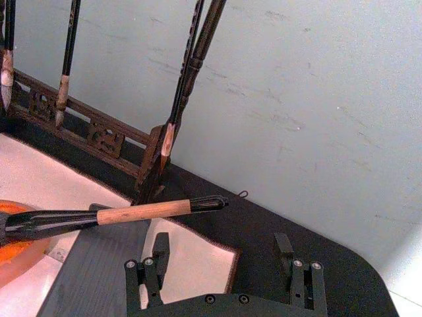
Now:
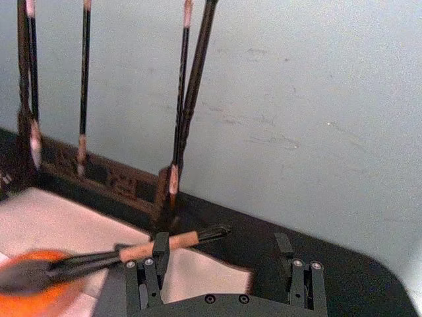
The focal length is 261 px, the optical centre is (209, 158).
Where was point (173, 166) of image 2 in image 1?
[170, 124]
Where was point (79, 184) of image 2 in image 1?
[55, 134]
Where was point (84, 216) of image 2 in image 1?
[57, 171]
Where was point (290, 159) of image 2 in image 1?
[290, 141]
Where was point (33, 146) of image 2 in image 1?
[4, 81]
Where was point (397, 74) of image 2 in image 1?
out of view
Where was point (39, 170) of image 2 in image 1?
[8, 110]
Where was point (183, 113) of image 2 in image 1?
[190, 63]
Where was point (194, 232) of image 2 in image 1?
[187, 201]
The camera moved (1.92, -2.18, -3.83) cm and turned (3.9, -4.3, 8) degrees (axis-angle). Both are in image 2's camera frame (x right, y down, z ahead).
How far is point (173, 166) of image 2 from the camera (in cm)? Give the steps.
Match in image 1: (170, 124)
Lens distortion: small
Without the rotation = (170, 124) rotated by (-3.9, 4.3, -8) degrees = (187, 146)
Disparity in y = 146 - 166 = -20 px
Pixels from centre = 146 - 158 = -12 px
Depth = (focal length * move down - pixels from centre * move ahead) / disparity = (261 * (-2.18) - (-12) * (-3.83)) / (-20) = (-568.98 - 45.96) / (-20) = -614.94 / (-20) = 30.7 cm
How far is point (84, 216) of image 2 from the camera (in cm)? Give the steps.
Match in image 1: (57, 171)
Lens distortion: small
Without the rotation = (57, 171) rotated by (-3.9, 4.3, -8) degrees = (85, 207)
Disparity in y = 207 - 216 = -9 px, too small to triangulate
Depth by eye: about 40.0 cm
